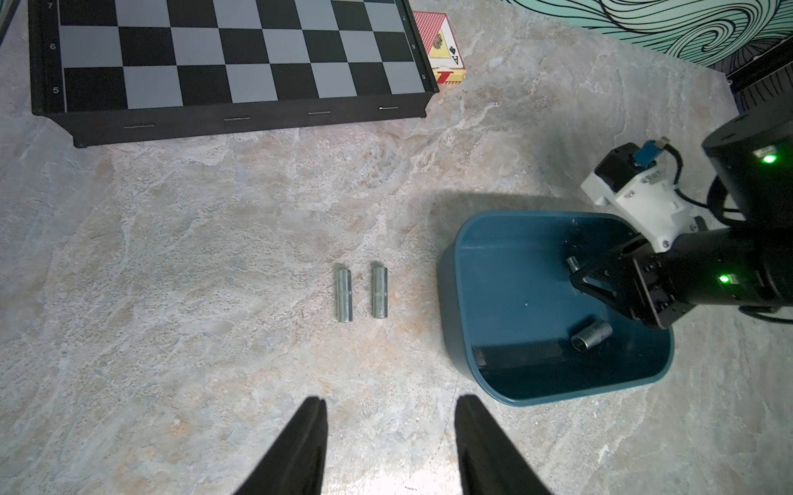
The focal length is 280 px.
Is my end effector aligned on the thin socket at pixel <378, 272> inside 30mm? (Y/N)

N.

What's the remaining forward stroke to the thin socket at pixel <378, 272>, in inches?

7.1in.

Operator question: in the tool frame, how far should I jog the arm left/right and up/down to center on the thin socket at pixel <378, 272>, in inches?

0.5in left / 2.2in down.

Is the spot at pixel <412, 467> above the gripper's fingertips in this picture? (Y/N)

N.

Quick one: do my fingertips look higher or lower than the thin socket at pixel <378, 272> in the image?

Lower.

